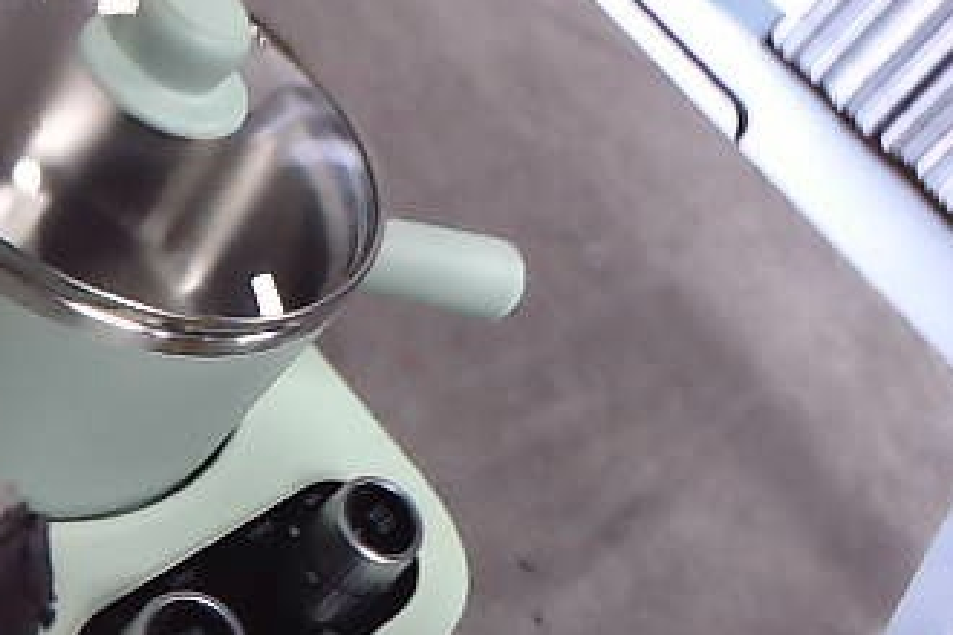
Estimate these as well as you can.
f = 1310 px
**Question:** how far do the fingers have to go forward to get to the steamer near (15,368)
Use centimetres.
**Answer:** Approx. 19 centimetres

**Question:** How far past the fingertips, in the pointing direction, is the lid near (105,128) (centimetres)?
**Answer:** Approx. 23 centimetres

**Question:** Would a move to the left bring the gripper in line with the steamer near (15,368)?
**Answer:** Yes

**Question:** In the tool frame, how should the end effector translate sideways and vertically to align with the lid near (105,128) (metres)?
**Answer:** 0.11 metres to the left; 0.03 metres down

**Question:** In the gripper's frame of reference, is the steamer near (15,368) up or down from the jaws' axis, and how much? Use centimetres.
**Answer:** 8 centimetres down

